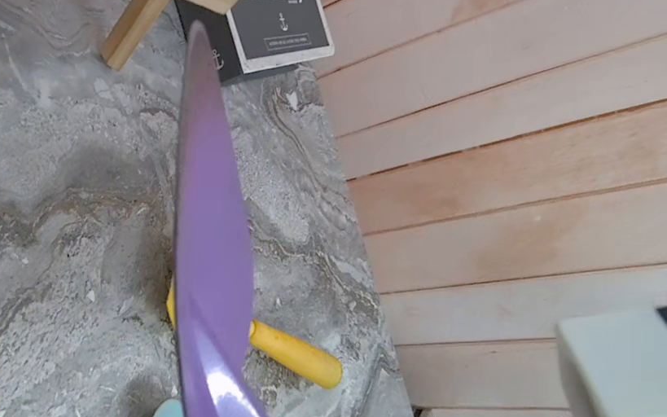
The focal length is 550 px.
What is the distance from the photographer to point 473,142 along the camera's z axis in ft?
2.072

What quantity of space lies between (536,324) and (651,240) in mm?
131

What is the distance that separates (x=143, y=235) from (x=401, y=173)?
15.22 inches

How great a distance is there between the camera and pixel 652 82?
1.879 feet

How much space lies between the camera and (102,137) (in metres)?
0.310

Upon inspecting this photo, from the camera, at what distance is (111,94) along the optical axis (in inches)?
12.65

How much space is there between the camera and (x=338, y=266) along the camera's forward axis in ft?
1.880

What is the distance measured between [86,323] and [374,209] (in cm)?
44.6

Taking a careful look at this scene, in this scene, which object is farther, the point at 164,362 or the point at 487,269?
the point at 487,269

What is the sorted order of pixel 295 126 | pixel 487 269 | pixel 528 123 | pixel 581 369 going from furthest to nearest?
pixel 487 269, pixel 528 123, pixel 295 126, pixel 581 369

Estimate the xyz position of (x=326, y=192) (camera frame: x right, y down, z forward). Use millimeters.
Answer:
(-12, -15, 578)

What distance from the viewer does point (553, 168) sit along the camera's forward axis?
617mm

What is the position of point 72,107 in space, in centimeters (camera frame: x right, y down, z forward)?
(-15.2, -5.5, 29.2)

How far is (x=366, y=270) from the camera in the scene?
0.634 meters

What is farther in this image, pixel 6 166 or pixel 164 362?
pixel 164 362

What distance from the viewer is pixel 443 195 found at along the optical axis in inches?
25.84

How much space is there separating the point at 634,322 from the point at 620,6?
1.591ft

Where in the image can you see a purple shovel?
(212, 241)
